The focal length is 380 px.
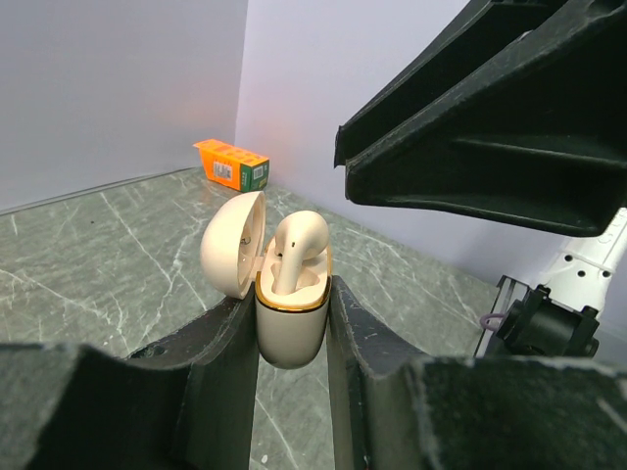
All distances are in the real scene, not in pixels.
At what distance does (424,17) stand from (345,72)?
0.178 metres

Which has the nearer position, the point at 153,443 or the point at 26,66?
the point at 153,443

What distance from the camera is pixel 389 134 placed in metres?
0.118

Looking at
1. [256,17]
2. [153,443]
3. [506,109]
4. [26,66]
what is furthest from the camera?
[256,17]

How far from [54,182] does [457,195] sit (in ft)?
2.556

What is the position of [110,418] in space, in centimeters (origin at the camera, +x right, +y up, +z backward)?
(-2.3, -2.1, -4.3)

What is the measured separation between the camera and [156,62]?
29.26 inches

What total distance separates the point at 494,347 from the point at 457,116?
477 millimetres

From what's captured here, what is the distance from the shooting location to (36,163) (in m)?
0.658

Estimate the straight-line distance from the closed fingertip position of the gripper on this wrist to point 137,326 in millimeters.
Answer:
394

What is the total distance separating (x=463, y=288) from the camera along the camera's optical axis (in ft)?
2.236

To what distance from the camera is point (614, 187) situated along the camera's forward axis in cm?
10.9

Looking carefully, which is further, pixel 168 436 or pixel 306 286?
pixel 306 286

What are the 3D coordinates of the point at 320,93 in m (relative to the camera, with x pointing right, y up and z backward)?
(0.018, 0.308, -0.818)

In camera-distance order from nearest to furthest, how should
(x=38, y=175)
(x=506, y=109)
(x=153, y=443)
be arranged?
1. (x=153, y=443)
2. (x=506, y=109)
3. (x=38, y=175)

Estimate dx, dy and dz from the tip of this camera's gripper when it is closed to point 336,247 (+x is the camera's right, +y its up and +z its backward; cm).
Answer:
(5.1, -0.1, -57.2)

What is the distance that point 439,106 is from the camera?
108mm

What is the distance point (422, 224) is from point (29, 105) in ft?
2.392

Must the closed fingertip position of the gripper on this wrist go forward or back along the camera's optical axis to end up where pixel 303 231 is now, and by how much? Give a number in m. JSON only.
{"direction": "back", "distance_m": 0.035}

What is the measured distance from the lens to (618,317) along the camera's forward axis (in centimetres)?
65.4

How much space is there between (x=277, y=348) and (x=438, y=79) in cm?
10.2

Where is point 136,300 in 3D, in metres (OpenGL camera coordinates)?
(-0.233, -0.083, -0.507)

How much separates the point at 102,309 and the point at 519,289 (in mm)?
686

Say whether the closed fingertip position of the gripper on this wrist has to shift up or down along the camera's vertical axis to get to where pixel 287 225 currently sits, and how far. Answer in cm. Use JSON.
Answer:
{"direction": "up", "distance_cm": 2.1}

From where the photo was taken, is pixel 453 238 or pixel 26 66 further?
pixel 453 238

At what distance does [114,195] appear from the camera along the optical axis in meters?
0.735

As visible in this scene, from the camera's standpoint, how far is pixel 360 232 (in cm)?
78.9
